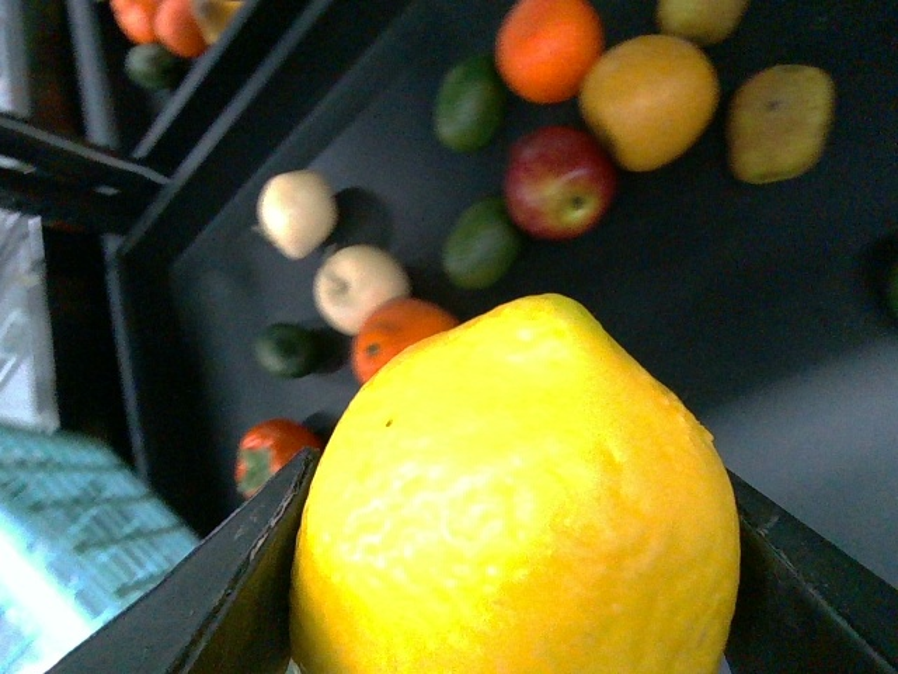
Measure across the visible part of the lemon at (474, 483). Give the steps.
Actual size ≈ 5.7 cm
Edges: (312, 483), (730, 483)
Apparent size = 730 - 312 = 418 px
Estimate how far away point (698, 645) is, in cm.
6.7
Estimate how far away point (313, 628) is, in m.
0.071
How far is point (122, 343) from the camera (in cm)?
73.7
